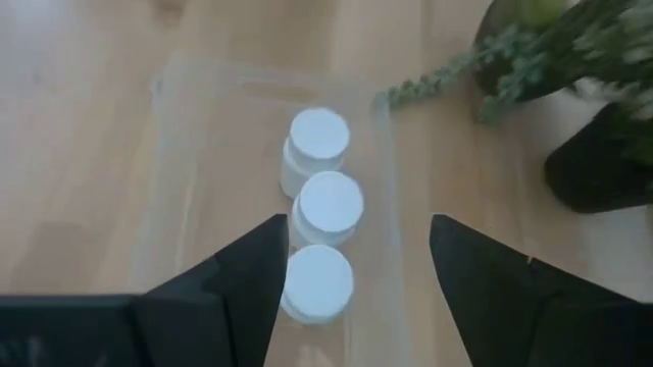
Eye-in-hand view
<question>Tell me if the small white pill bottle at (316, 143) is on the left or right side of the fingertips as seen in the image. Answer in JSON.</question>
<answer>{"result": "left"}</answer>
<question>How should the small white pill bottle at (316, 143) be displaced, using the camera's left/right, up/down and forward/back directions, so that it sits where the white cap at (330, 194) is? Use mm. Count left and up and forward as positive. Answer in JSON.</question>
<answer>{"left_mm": -7, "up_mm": -29, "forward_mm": -10}</answer>
